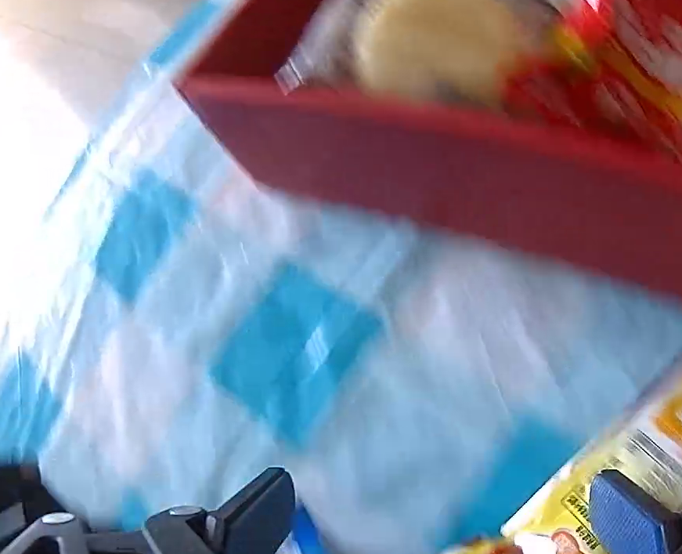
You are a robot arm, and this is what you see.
Find the depth of the floor seen at 5,59. No need to be exact. Answer: 127 cm
From this vantage point, how far off is point 449,78? No need to be exact. Answer: 17 cm
What depth would a depth sensor at the camera report for point 134,237? No need to be exact. Answer: 27 cm
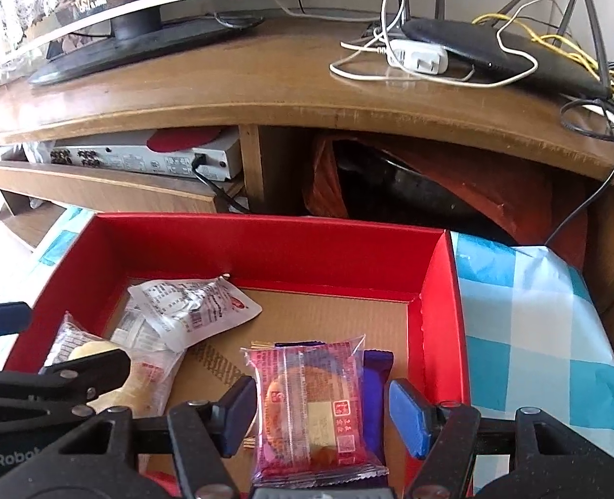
Find the depth of the red box seen at 269,253. No need to be exact. Answer: 27 cm
From this vantage point, how far off is the blue-and-white checked cloth seen at 536,312? No need to be exact. Answer: 25 cm
What depth would a depth sensor at the camera report for the pink packet seen at 314,401? No need to be exact. Answer: 18 cm
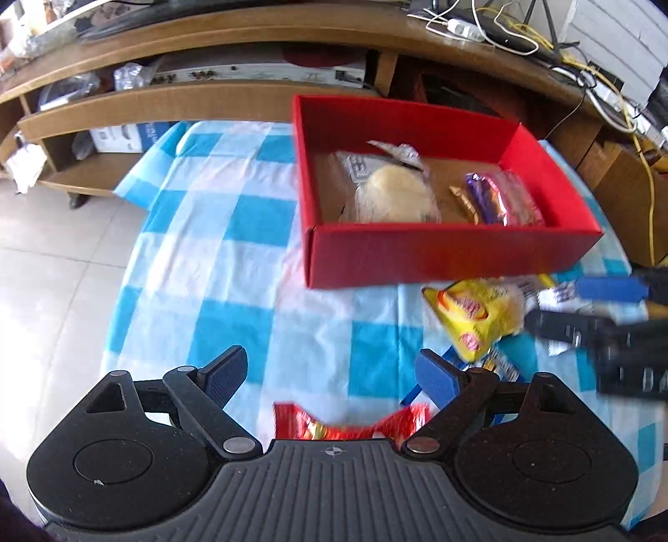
Find the depth of the purple-wrapped snack seen at 487,196. No need to be exact. Answer: 26 cm
From this vantage point, how far off is the red box seen at 439,254? No need to be exact. Answer: 21 cm
What depth would a depth sensor at the camera report for the pink packet seen at 520,200? No need to be exact. Answer: 25 cm
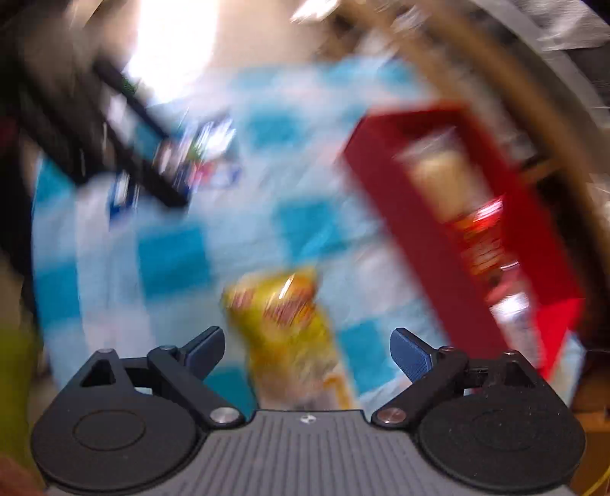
Find the depth of point 318,212. No need to be exact. Answer: 24 cm
From this vantage point, how far off is point 423,41? No need to be exact. Answer: 37 cm
What depth would a depth sensor at the camera report for point 227,434? No need to be exact. Answer: 5 cm
